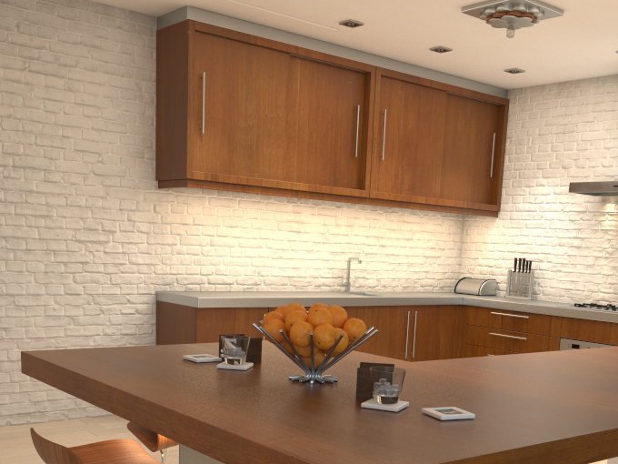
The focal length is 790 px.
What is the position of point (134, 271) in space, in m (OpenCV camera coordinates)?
(-1.26, 0.29, 5.89)

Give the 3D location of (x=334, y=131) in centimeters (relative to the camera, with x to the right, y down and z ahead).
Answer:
(21, -77, 652)

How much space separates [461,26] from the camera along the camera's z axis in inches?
226

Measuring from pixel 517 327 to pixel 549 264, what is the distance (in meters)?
0.83

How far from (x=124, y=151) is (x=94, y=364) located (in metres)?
3.62

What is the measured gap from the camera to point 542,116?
7376mm

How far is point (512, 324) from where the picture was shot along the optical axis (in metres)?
6.71

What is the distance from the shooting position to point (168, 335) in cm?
583

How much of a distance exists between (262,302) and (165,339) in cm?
77

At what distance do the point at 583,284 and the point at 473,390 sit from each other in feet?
16.5

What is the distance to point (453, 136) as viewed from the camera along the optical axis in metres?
7.35

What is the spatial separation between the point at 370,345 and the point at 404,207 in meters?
1.24

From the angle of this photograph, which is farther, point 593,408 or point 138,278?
point 138,278

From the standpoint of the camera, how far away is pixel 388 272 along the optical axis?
7427mm

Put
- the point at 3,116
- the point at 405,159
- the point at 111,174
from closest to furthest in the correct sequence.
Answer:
the point at 3,116 < the point at 111,174 < the point at 405,159

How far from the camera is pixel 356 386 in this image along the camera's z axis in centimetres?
203

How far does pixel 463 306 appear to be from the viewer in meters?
7.16

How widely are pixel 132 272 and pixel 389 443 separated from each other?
15.0 feet

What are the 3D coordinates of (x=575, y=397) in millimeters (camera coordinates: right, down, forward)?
(763, 462, 2192)

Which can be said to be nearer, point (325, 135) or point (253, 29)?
point (253, 29)

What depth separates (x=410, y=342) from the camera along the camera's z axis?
6786 mm

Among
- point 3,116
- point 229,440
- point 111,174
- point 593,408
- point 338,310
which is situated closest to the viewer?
point 229,440

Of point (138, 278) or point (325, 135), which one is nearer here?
point (138, 278)
